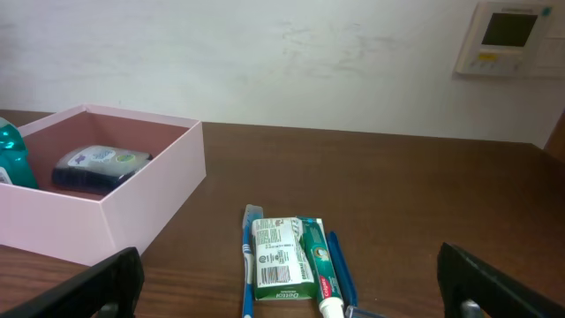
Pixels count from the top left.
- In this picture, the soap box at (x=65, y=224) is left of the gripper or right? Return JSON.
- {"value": "left"}
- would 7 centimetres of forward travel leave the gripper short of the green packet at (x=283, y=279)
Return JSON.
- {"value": true}
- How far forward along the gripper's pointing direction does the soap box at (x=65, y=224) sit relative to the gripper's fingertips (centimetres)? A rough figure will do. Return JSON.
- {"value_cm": 14}
